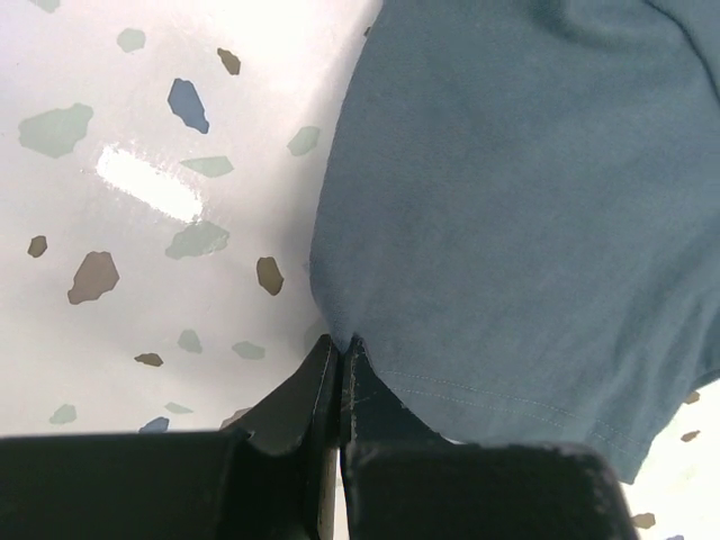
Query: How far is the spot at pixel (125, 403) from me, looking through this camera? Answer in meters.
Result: It's roughly 0.155 meters from the lens.
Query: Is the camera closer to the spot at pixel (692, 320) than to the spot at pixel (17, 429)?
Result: Nope.
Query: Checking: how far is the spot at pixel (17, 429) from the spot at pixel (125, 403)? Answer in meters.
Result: approx 0.037 meters
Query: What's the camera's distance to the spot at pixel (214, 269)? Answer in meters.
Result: Approximately 0.146 meters.
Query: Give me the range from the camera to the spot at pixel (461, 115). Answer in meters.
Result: 0.144 meters from the camera.
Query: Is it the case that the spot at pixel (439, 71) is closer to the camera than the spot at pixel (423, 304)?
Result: Yep.
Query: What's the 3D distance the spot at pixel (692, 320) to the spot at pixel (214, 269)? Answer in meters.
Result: It's about 0.197 meters.
